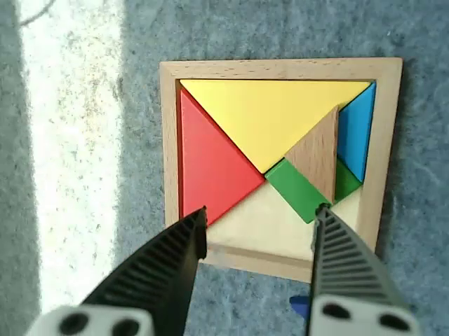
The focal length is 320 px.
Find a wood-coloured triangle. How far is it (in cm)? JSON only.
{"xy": [318, 153], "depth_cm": 15.9}
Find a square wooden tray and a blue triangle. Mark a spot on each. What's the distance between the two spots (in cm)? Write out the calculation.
Square wooden tray: pixel (386, 150), depth ≈ 15.2 cm
Blue triangle: pixel (356, 129), depth ≈ 15.3 cm
Gap in the image plane ≈ 1.7 cm
Depth gap = 15.3 - 15.2 = 0.1 cm
Straight-line distance = √(gap in the image plane² + depth gap²) = √(1.7² + 0.1²) = 1.7 cm
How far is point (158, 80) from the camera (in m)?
0.186
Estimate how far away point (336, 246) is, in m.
0.099
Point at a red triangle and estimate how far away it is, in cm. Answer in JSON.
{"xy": [210, 160], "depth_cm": 17.9}
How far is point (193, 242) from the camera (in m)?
0.112
